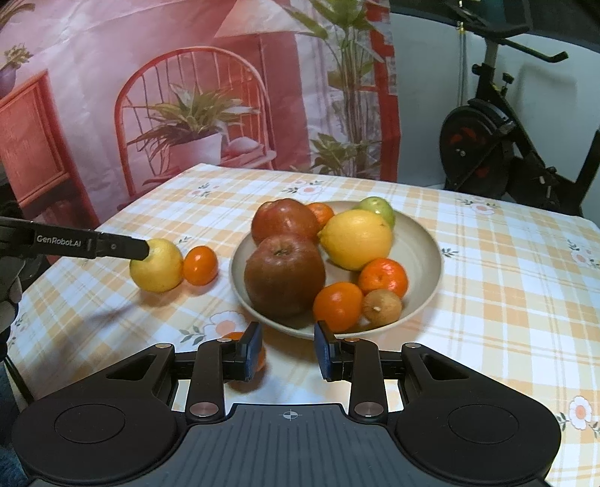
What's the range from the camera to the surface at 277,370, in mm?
Roughly 192 mm
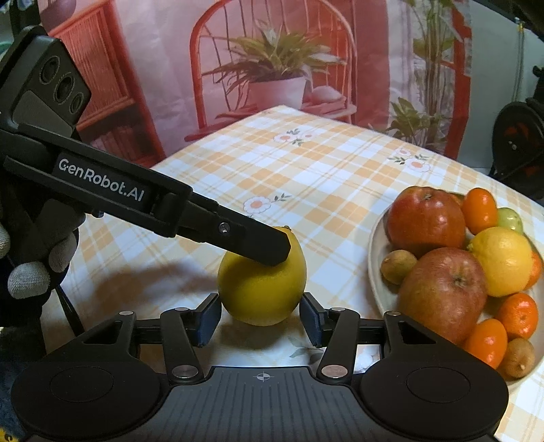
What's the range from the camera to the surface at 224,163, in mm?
Roughly 358 mm
